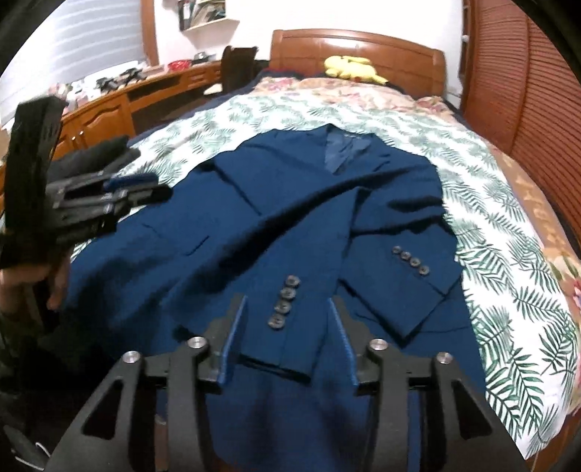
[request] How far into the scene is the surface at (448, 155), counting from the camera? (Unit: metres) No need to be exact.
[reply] 0.50
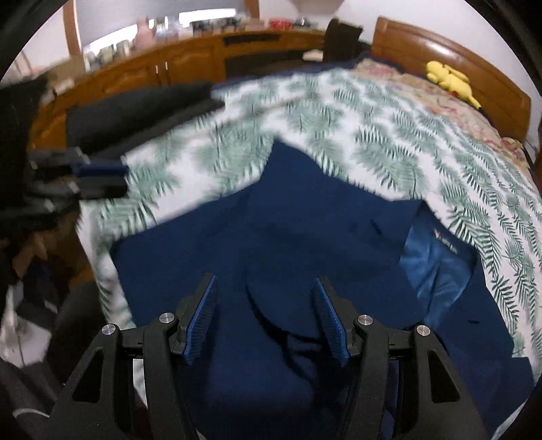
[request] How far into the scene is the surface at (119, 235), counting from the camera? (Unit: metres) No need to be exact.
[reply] 0.20
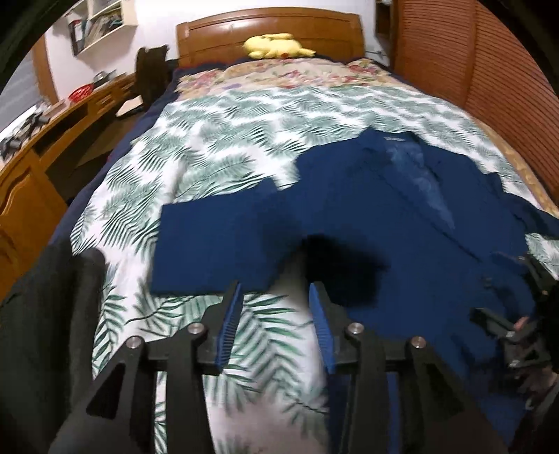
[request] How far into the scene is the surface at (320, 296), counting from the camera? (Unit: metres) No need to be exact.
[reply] 0.10
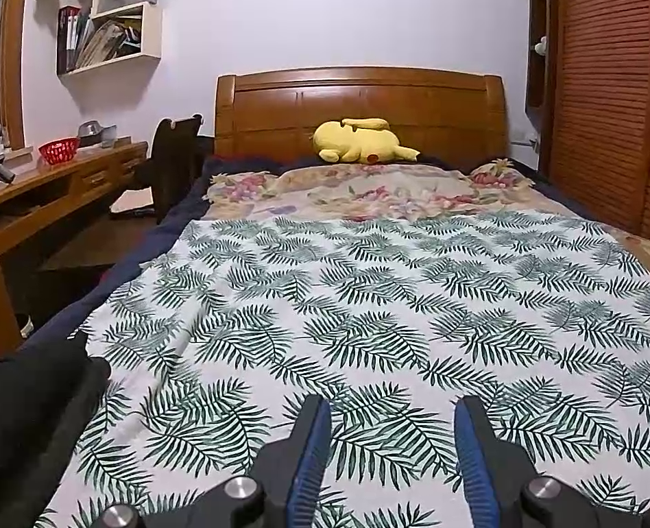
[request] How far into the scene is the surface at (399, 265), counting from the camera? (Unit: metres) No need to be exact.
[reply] 0.90
